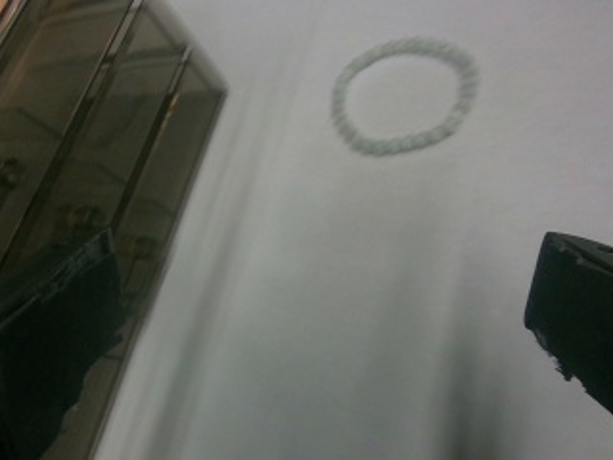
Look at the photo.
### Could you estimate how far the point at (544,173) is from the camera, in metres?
~0.158 metres

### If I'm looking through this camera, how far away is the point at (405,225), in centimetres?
~16.8 centimetres

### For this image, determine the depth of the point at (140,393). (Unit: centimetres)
~17.8 centimetres

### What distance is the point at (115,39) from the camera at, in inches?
~6.5 inches

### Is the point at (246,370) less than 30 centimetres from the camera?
yes

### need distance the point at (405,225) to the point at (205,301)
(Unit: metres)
~0.093 metres

